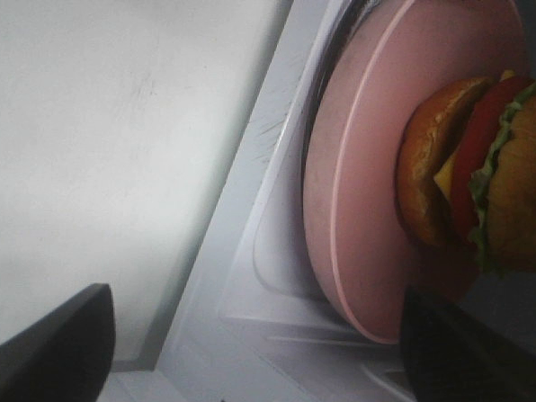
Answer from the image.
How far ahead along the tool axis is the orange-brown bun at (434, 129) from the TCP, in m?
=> 0.142
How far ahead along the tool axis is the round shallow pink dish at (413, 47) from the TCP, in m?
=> 0.164
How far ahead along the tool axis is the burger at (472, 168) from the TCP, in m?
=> 0.117
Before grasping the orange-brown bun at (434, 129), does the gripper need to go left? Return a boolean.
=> False
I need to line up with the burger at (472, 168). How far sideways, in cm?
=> right 11.0
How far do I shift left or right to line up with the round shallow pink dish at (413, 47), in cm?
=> right 8.9
